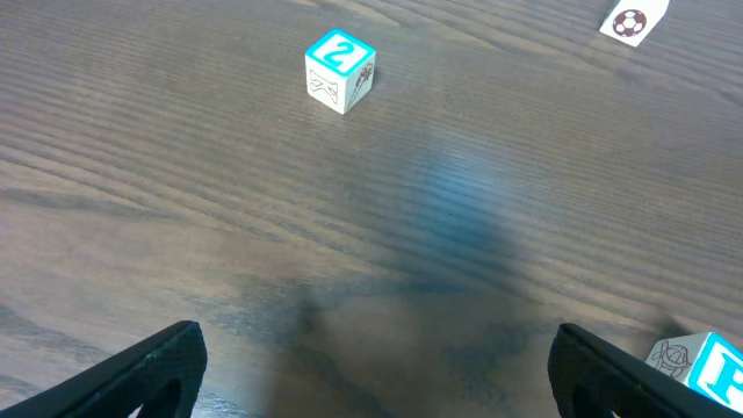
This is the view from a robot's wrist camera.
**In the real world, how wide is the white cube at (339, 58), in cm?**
About 4.3 cm.

